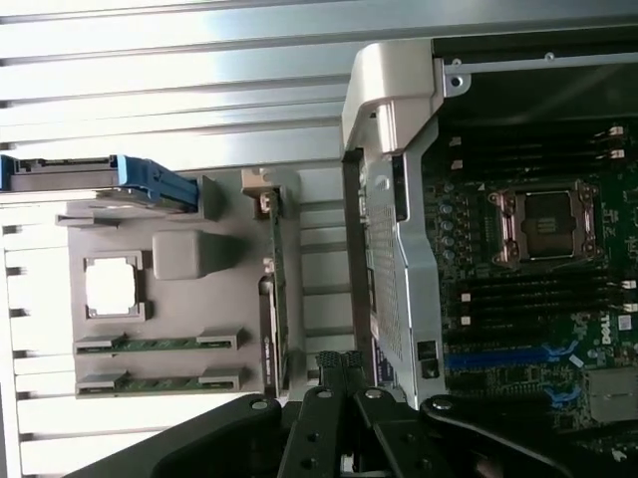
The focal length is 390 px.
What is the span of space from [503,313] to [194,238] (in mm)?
280

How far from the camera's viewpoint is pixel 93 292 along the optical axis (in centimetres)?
34.8

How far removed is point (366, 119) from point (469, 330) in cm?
22.2

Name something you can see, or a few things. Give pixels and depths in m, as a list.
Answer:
- CPU (113,287): 0.348 m
- motherboard (518,308): 0.355 m
- holder (189,253): 0.226 m
- case (393,91): 0.204 m
- card (279,298): 0.296 m
- hard drive (101,178): 0.216 m

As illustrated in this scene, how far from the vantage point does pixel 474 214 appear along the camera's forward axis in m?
0.352

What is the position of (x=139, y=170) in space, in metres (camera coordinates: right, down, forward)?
(-0.098, -0.040, 0.215)

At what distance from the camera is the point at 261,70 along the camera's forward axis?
1.223 feet

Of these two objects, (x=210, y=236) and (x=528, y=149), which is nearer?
(x=210, y=236)

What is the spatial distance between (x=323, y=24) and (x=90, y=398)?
16.05 inches

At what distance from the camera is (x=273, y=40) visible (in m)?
0.373

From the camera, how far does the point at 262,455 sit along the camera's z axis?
0.098 m

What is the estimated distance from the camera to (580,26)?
36.7 cm

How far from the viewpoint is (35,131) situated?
0.372m

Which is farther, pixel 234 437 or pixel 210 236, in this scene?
pixel 210 236

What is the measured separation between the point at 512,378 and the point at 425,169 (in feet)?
0.683

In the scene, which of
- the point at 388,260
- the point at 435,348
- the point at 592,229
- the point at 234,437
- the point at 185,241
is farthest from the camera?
the point at 592,229

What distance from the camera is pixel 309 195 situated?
1.227ft

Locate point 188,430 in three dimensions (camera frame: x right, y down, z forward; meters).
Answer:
(-0.029, 0.042, 0.087)
